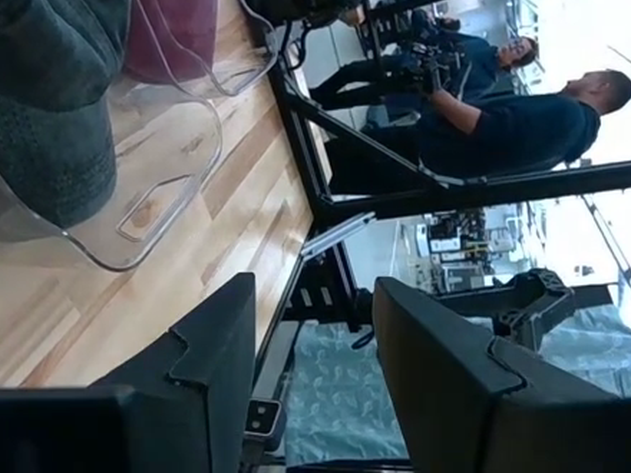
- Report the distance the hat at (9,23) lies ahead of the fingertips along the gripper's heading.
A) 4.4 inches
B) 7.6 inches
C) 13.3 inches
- A
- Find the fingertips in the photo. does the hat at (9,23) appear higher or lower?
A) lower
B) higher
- B
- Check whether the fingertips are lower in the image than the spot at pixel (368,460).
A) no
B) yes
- A
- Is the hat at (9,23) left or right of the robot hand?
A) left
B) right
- A
